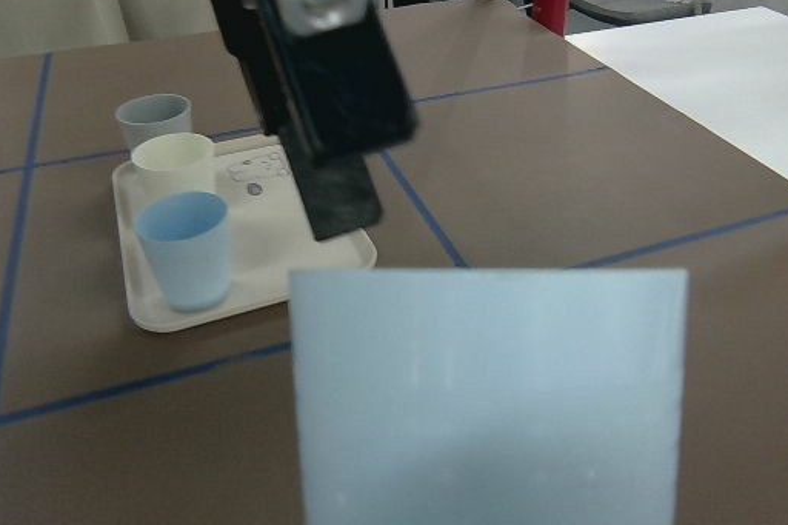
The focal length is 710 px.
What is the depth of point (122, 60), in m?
1.119
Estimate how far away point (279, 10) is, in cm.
16.6
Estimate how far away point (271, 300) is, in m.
0.621
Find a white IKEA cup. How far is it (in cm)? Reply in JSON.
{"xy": [174, 162], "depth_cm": 71.4}
